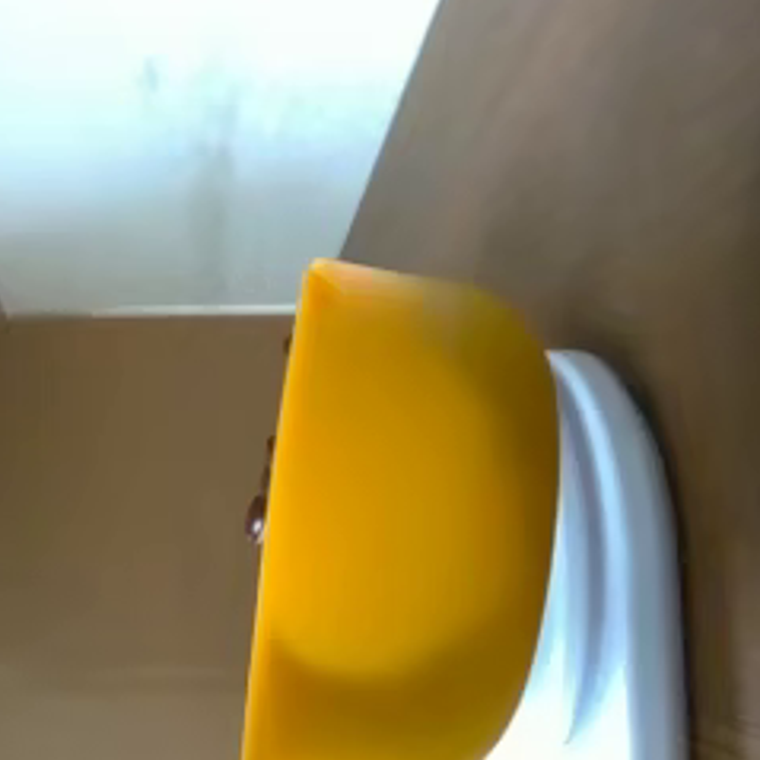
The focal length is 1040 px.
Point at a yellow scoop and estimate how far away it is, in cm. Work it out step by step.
Position in the image: (414, 472)
Opposite edges: (262, 581), (540, 610)
Span in pixels = √((540 − 262)² + (610 − 581)²) = 280 px
Real span ≈ 3.0 cm
Depth = focal length × real span / span in pixels = 1040 × 3.0 / 280 = 11.1 cm
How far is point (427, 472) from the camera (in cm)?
10.3
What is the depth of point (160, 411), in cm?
118.6
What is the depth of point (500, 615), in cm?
10.4
